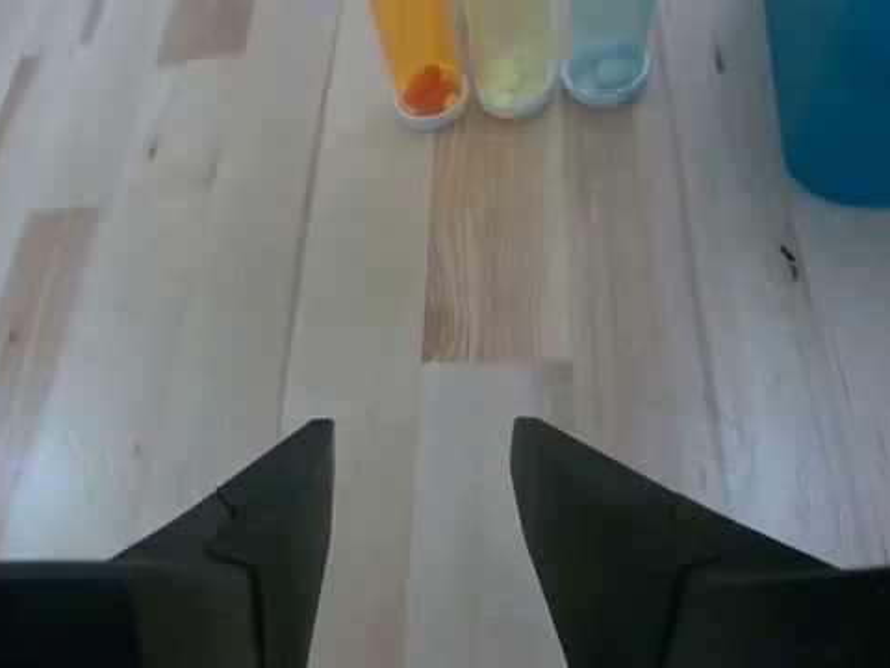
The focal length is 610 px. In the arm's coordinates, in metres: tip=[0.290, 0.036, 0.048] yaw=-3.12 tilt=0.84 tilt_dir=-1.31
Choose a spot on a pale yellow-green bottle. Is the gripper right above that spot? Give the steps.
Pale yellow-green bottle: at (508, 52)
Spot straight below the gripper: (468, 504)
Error right in the picture ≈ 0.026 m
Error up in the picture ≈ 0.135 m
Picture right, in the arm's axes = (cos(yaw), sin(yaw)) = (cos(-3.12), sin(-3.12)) = (-1.000, -0.022)
Picture up, in the arm's axes = (-sin(yaw), cos(yaw)) = (0.022, -1.000)
Move = error right × picture right + error up × picture up = 0.026 × (-1.000, -0.022) + 0.135 × (0.022, -1.000) = (-0.023, -0.136) m
Target = tip + move = (0.290, 0.036) + (-0.023, -0.136) = (0.267, -0.100) m
Distance to move = √((-0.023)² + (-0.136)²) = 0.138 m
Lined up (within 0.02 m)? 0.138 ≥ 0.02, so no
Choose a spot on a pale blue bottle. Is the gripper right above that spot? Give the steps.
Pale blue bottle: at (609, 45)
Spot straight below the gripper: (468, 504)
Error right in the picture ≈ 0.056 m
Error up in the picture ≈ 0.133 m
Picture right, in the arm's axes = (cos(yaw), sin(yaw)) = (cos(-3.12), sin(-3.12)) = (-1.000, -0.022)
Picture up, in the arm's axes = (-sin(yaw), cos(yaw)) = (0.022, -1.000)
Move = error right × picture right + error up × picture up = 0.056 × (-1.000, -0.022) + 0.133 × (0.022, -1.000) = (-0.053, -0.134) m
Target = tip + move = (0.290, 0.036) + (-0.053, -0.134) = (0.237, -0.098) m
Distance to move = √((-0.053)² + (-0.134)²) = 0.144 m
Lined up (within 0.02 m)? 0.144 ≥ 0.02, so no
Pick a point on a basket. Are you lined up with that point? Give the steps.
Basket: at (876, 93)
Spot straight below the gripper: (468, 504)
Error right in the picture ≈ 0.100 m
Error up in the picture ≈ 0.074 m
Picture right, in the arm's axes = (cos(yaw), sin(yaw)) = (cos(-3.12), sin(-3.12)) = (-1.000, -0.022)
Picture up, in the arm's axes = (-sin(yaw), cos(yaw)) = (0.022, -1.000)
Move = error right × picture right + error up × picture up = 0.100 × (-1.000, -0.022) + 0.074 × (0.022, -1.000) = (-0.098, -0.076) m
Target = tip + move = (0.290, 0.036) + (-0.098, -0.076) = (0.192, -0.040) m
Distance to move = √((-0.098)² + (-0.076)²) = 0.124 m
Lined up (within 0.02 m)? 0.124 ≥ 0.02, so no
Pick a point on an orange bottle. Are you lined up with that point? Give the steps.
Orange bottle: at (418, 54)
Spot straight below the gripper: (468, 504)
Error right in the picture ≈ -0.003 m
Error up in the picture ≈ 0.137 m
Picture right, in the arm's axes = (cos(yaw), sin(yaw)) = (cos(-3.12), sin(-3.12)) = (-1.000, -0.022)
Picture up, in the arm's axes = (-sin(yaw), cos(yaw)) = (0.022, -1.000)
Move = error right × picture right + error up × picture up = -0.003 × (-1.000, -0.022) + 0.137 × (0.022, -1.000) = (0.006, -0.137) m
Target = tip + move = (0.290, 0.036) + (0.006, -0.137) = (0.296, -0.101) m
Distance to move = √(0.006² + (-0.137)²) = 0.137 m
Lined up (within 0.02 m)? 0.137 ≥ 0.02, so no
